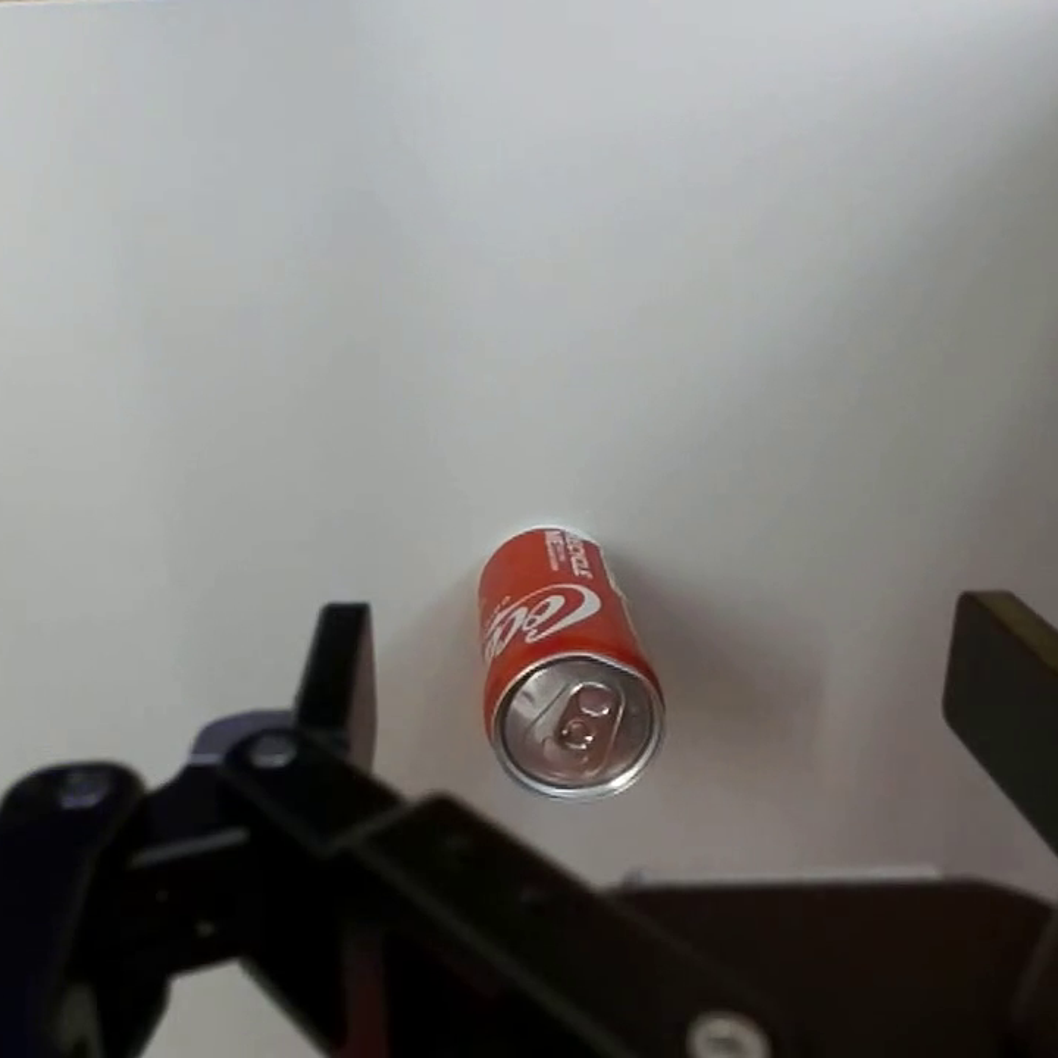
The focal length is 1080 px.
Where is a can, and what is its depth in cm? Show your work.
Location: (570, 685)
Endpoints: (487, 666), (645, 658)
Size in pixels = sqrt((645 - 487)**2 + (666 - 658)**2) = 158 px
Physical size ~ 5.1 cm
Distance = focal length * physical size / size in pixels = 1080 * 5.1 / 158 = 34.9 cm
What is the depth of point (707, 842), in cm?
47.0
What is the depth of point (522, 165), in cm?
37.3
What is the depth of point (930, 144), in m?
0.37
